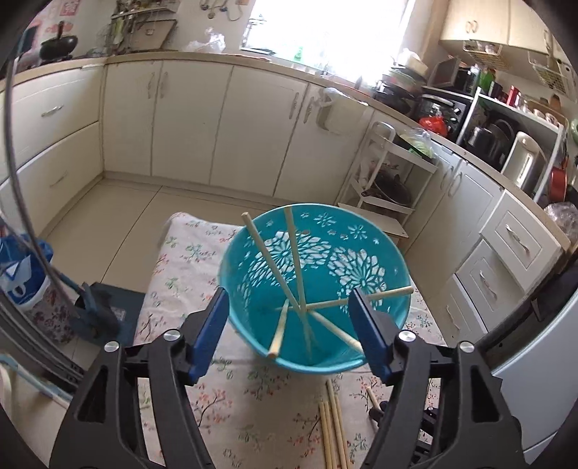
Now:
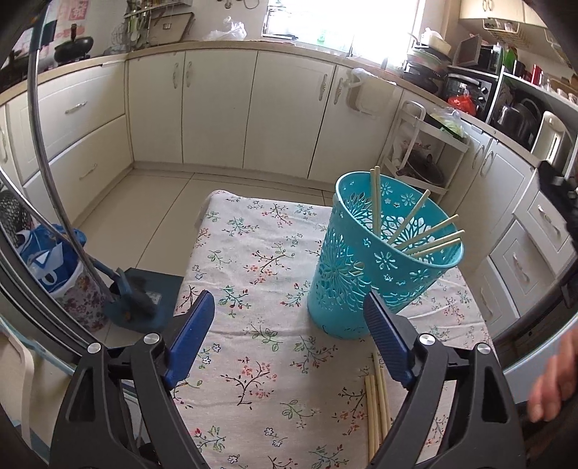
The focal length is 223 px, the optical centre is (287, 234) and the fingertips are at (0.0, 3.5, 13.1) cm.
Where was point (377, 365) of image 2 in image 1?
[331, 392]
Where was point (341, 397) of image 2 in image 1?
[296, 423]
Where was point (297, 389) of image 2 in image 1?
[253, 415]
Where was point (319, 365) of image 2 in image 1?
[273, 392]
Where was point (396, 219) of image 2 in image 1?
[346, 251]
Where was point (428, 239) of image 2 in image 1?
[380, 284]
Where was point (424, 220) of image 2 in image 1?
[377, 259]
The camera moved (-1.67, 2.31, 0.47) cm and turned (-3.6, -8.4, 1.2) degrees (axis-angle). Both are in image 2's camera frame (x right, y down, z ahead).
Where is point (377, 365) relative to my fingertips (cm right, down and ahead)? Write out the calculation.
Match in image 1: (331, 392)
Lens distortion: too large to triangulate
Depth by eye ≈ 21.5 cm
Right of the camera ≈ 10.7 cm
Down from the camera ≈ 15.6 cm
Offset = (right, down, depth) - fingertips = (10.7, 15.6, 21.5) - (0.0, 3.5, 13.1) = (10.7, 12.1, 8.4) cm
Would the fingertips close on that exact spot? no
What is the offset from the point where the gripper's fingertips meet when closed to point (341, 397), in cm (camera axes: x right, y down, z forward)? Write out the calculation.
Match in image 1: (296, 423)
Lens distortion: too large to triangulate
Depth by eye ≈ 18.5 cm
Right of the camera ≈ 5.7 cm
Down from the camera ≈ 17.4 cm
Offset = (right, down, depth) - fingertips = (5.7, 17.4, 18.5) - (0.0, 3.5, 13.1) = (5.7, 13.9, 5.4) cm
Would the fingertips close on that exact spot? no
